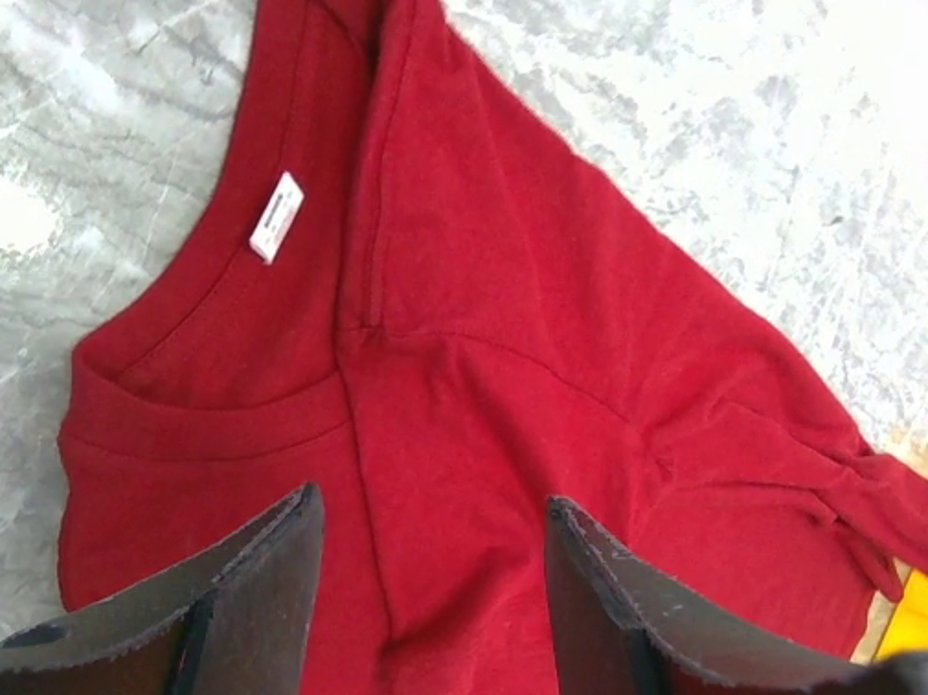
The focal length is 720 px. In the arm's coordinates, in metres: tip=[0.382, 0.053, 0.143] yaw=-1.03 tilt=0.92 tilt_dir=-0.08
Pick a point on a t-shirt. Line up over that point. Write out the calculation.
T-shirt: pixel (469, 337)
Where the gripper would land: (224, 422)
Error right in the picture ~ 0.103 m
Error up in the picture ~ 0.027 m
Picture right, in the arm's axes = (cos(yaw), sin(yaw)) = (cos(-1.03), sin(-1.03)) = (0.515, -0.857)
Picture up, in the arm's axes = (-sin(yaw), cos(yaw)) = (0.857, 0.515)
Move = error right * picture right + error up * picture up = 0.103 * (0.515, -0.857) + 0.027 * (0.857, 0.515) = (0.076, -0.074) m
New position = tip + move = (0.382, 0.053) + (0.076, -0.074) = (0.458, -0.021) m
Distance to move = sqrt(0.076**2 + (-0.074)**2) = 0.106 m
Lined up already (within 0.02 m)? 0.106 >= 0.02, so no
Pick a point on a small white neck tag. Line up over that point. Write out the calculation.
Small white neck tag: pixel (285, 203)
Where the gripper would land: (224, 422)
Error right in the picture ~ 0.024 m
Error up in the picture ~ 0.074 m
Picture right, in the arm's axes = (cos(yaw), sin(yaw)) = (cos(-1.03), sin(-1.03)) = (0.515, -0.857)
Picture up, in the arm's axes = (-sin(yaw), cos(yaw)) = (0.857, 0.515)
Move = error right * picture right + error up * picture up = 0.024 * (0.515, -0.857) + 0.074 * (0.857, 0.515) = (0.076, 0.018) m
New position = tip + move = (0.382, 0.053) + (0.076, 0.018) = (0.458, 0.071) m
Distance to move = sqrt(0.076**2 + 0.018**2) = 0.078 m
Lined up already (within 0.02 m)? 0.078 >= 0.02, so no
